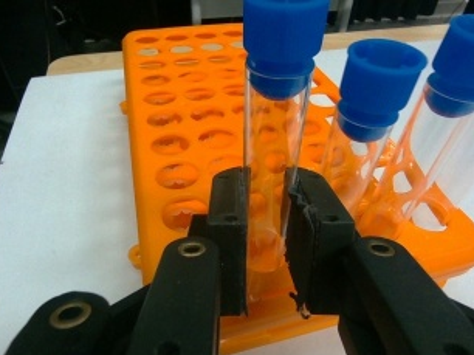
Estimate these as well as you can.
Question: will need to grip the blue cap at column 384, row 64, how wide is it
Answer: 0.6 inches

Question: If I'm looking through this camera, how far away is the blue cap at column 384, row 64?
Answer: 2.9 inches

